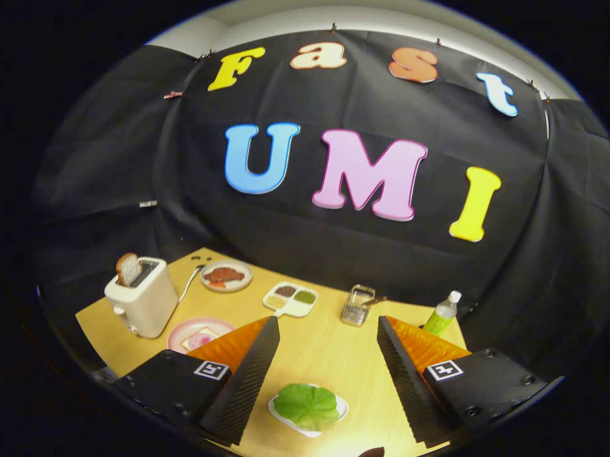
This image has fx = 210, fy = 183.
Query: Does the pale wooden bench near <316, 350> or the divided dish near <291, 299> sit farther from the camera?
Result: That would be the divided dish.
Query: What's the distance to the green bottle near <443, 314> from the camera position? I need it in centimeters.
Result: 38.7 cm, roughly.
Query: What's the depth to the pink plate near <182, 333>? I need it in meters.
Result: Its depth is about 0.396 m.
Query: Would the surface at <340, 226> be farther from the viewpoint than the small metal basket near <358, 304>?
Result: yes
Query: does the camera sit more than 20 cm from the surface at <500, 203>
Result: yes
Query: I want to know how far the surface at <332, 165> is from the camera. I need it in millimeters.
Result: Estimated at 654 mm.
